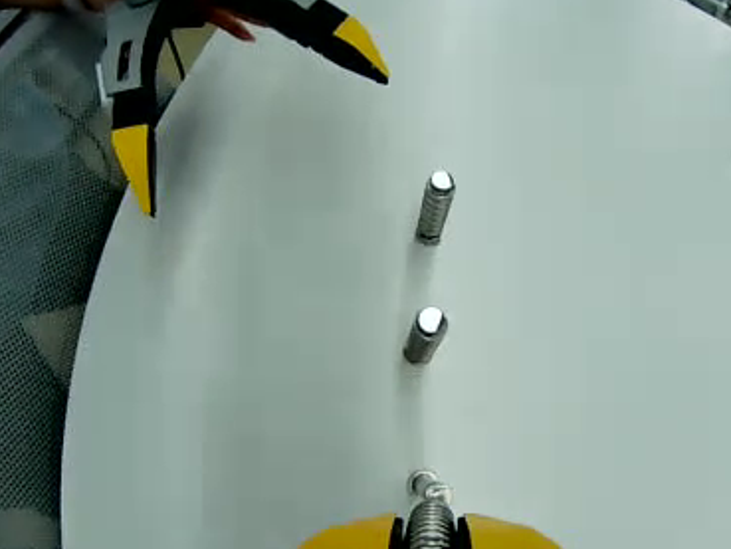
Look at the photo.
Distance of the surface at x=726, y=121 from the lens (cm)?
34.0 cm
